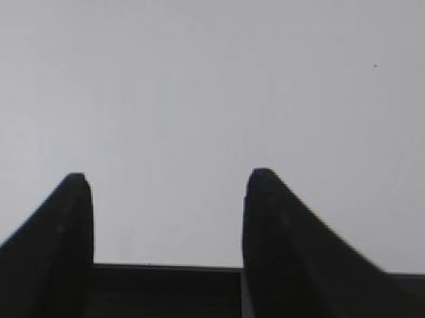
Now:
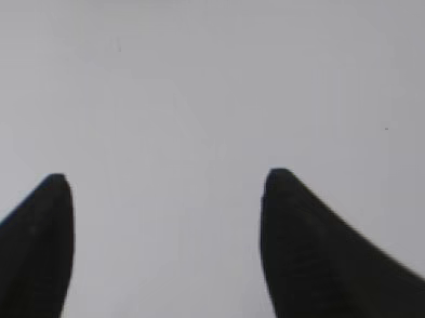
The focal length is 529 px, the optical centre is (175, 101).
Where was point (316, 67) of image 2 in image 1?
[311, 2]
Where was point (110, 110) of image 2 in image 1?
[111, 47]
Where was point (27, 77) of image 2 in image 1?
[28, 12]
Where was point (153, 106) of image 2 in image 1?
[151, 43]
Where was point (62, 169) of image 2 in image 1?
[66, 105]
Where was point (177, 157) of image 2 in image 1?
[175, 93]
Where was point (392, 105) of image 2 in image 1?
[382, 41]
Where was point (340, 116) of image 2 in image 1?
[331, 52]
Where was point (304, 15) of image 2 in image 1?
out of view
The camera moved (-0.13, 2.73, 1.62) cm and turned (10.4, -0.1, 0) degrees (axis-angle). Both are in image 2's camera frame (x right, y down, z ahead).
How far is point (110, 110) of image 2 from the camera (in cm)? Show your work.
Same point in image 1: (111, 47)
Lens distortion: small
Corrected for the turn = (111, 47) rotated by (-10.4, 0.1, 0) degrees = (112, 143)
Parallax in y = 143 − 110 = 33 px
Pixels from centre = 143 − 101 = 42 px
Depth = (focal length × move down − pixels from centre × move ahead) / parallax = (529 × 2.73 − 42 × 1.62) / 33 = (1444.17 − 68.04) / 33 = 1376.13 / 33 = 41.7 cm
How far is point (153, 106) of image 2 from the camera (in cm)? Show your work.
Same point in image 1: (151, 43)
Lens distortion: small
Corrected for the turn = (151, 43) rotated by (-10.4, 0.1, 0) degrees = (152, 139)
Parallax in y = 139 − 106 = 33 px
Pixels from centre = 139 − 101 = 38 px
Depth = (focal length × move down − pixels from centre × move ahead) / parallax = (529 × 2.73 − 38 × 1.62) / 33 = (1444.17 − 61.56) / 33 = 1382.61 / 33 = 41.9 cm
